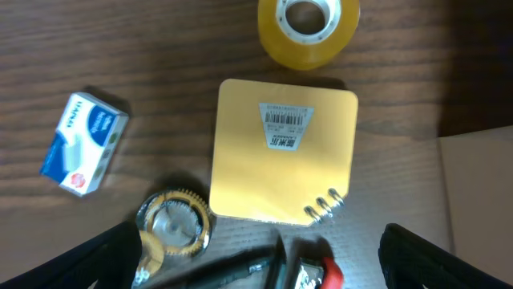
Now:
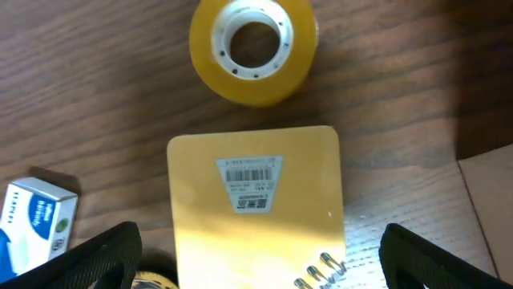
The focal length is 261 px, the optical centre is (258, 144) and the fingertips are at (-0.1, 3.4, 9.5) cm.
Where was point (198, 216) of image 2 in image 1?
[237, 145]
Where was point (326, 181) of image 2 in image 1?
[344, 135]
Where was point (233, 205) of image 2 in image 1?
[267, 141]
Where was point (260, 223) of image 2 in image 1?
[286, 158]
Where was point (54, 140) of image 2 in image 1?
[113, 65]
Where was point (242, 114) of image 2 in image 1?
[281, 72]
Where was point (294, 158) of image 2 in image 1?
[322, 112]
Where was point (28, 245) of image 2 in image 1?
[83, 148]
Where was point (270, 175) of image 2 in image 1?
[301, 122]
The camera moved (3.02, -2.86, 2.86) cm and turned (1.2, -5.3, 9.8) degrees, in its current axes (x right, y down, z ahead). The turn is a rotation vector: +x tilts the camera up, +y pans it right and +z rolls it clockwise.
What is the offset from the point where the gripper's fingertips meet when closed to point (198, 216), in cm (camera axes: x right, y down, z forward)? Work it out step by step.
Same point in image 1: (237, 145)
Lens distortion: small
Corrected for the turn = (237, 145) rotated by (-1.2, 5.3, -9.8) degrees = (262, 152)
Disparity in x = 262 - 198 = 64 px
Pixels from centre = 262 - 258 = 4 px
Depth = (focal length * move right - pixels from centre * move ahead) / disparity = (261 * 3.02 - 4 * 2.86) / 64 = (788.22 - 11.44) / 64 = 776.78 / 64 = 12.1 cm
Right of the camera = (x - centre x) * depth / focal length = (198 - 258) * 12.1 / 261 = -2.8 cm
Down from the camera = (y - centre y) * depth / focal length = (216 - 144) * 12.1 / 261 = 3.3 cm
From the fingertips = (right, down, depth) - fingertips = (-2.8, 3.3, 12.1) - (-0.1, 3.4, 9.5) = (-2.7, -0.1, 2.6) cm
Between the fingers? no
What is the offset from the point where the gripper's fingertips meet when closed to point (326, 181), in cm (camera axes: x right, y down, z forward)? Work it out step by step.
Same point in image 1: (344, 135)
Lens distortion: small
Corrected for the turn = (344, 135) rotated by (-1.2, 5.3, -9.8) degrees = (369, 123)
Disparity in y = 123 - 181 = -58 px
Pixels from centre = 123 - 144 = -21 px
Depth = (focal length * move down - pixels from centre * move ahead) / disparity = (261 * (-2.86) - (-21) * 2.86) / (-58) = (-746.46 - (-60.06)) / (-58) = -686.4 / (-58) = 11.8 cm
Right of the camera = (x - centre x) * depth / focal length = (326 - 258) * 11.8 / 261 = 3.1 cm
Down from the camera = (y - centre y) * depth / focal length = (181 - 144) * 11.8 / 261 = 1.7 cm
From the fingertips = (right, down, depth) - fingertips = (3.1, 1.7, 11.8) - (-0.1, 3.4, 9.5) = (3.2, -1.7, 2.3) cm
Between the fingers? no
